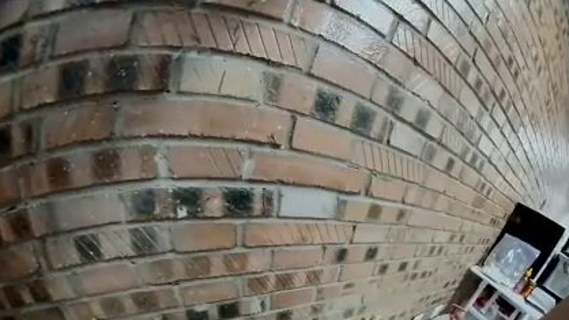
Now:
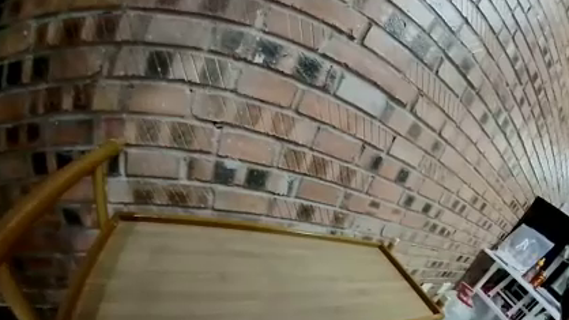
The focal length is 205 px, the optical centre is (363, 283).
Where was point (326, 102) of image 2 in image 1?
[271, 227]
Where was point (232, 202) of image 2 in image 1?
out of view
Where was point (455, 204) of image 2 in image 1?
[432, 250]
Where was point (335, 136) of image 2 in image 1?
[292, 252]
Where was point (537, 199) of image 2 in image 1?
[517, 206]
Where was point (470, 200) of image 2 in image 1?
[447, 240]
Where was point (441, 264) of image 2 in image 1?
[429, 297]
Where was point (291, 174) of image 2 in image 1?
[260, 296]
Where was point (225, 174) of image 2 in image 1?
[199, 317]
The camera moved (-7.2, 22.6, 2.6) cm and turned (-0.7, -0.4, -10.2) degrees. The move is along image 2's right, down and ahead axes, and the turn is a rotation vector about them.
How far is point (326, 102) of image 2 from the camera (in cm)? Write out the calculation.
Match in image 1: (271, 227)
Lens distortion: too large to triangulate
Depth by eye ~ 33.2 cm
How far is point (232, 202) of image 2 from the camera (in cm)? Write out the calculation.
Match in image 1: out of view, so can't triangulate
Depth by eye ~ 39.1 cm
